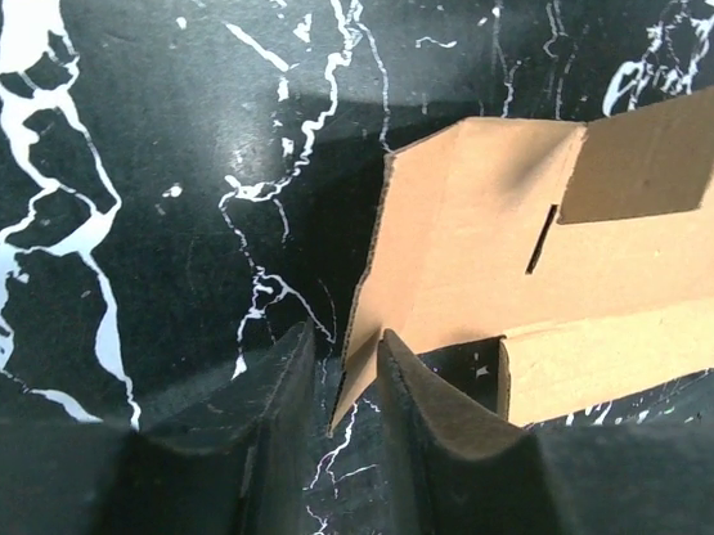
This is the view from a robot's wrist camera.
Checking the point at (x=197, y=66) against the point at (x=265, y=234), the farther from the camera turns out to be the point at (x=265, y=234).
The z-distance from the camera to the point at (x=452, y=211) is 16.5 cm.
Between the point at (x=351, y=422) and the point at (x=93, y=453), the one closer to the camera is the point at (x=93, y=453).
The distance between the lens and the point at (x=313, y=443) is 19.1 cm.
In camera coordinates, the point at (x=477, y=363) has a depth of 21.7 cm.
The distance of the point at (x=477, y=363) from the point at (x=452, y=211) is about 8.2 cm.
